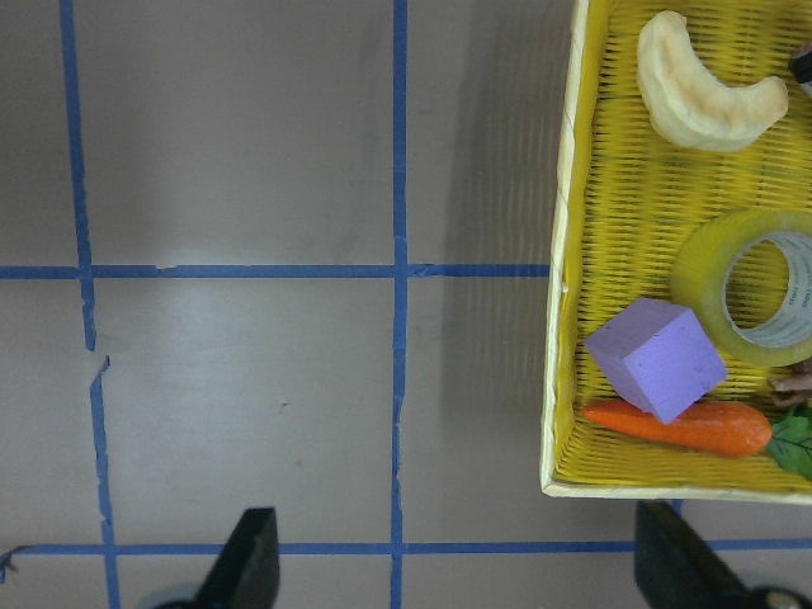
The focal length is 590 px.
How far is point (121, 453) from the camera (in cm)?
48.6
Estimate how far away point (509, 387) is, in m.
0.480
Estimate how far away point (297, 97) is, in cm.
43.6
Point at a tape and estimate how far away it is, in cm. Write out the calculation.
Position in the image: (708, 256)
Edge pixels: (741, 212), (741, 359)
Apparent span = 359 - 212 = 147 px
Real span ≈ 10.5 cm
Depth = focal length * real span / apparent span = 590 * 10.5 / 147 = 42.1 cm
